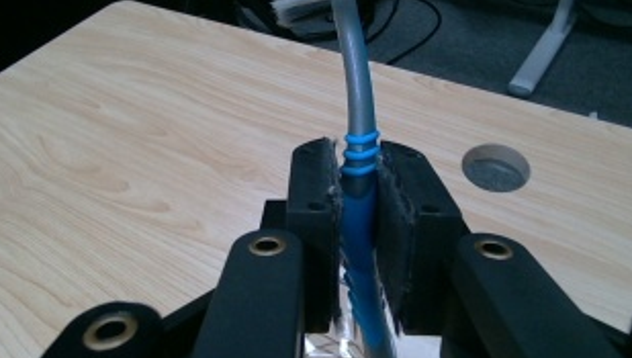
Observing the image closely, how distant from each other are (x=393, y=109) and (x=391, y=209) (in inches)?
12.62

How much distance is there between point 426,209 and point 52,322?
310mm

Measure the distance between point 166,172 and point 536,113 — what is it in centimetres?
31.7

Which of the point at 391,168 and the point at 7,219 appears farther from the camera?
the point at 7,219

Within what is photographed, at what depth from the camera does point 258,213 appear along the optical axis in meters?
0.338

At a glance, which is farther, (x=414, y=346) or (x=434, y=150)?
(x=434, y=150)

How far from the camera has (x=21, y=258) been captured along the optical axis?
340mm

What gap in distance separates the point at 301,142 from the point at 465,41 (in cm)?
134.8

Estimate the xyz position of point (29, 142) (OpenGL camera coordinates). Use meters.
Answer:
(-0.278, 0.036, -0.430)

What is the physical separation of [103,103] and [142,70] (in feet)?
0.192

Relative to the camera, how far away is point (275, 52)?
18.83 inches

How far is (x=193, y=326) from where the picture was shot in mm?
68

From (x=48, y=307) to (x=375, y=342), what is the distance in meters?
0.292

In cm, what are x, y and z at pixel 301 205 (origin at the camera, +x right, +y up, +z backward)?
(-0.3, -0.5, -8.0)

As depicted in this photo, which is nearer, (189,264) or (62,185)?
(189,264)

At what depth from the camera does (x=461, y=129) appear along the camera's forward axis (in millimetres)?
368

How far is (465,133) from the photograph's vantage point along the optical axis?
14.33 inches

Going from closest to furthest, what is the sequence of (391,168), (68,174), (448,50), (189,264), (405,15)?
(391,168) < (189,264) < (68,174) < (448,50) < (405,15)

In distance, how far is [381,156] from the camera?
0.098 m

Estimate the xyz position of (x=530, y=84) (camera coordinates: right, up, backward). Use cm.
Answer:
(63.9, 28.0, -130.5)

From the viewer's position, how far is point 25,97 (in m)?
0.483

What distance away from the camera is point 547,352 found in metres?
0.053

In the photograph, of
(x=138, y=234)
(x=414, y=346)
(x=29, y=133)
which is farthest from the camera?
(x=29, y=133)
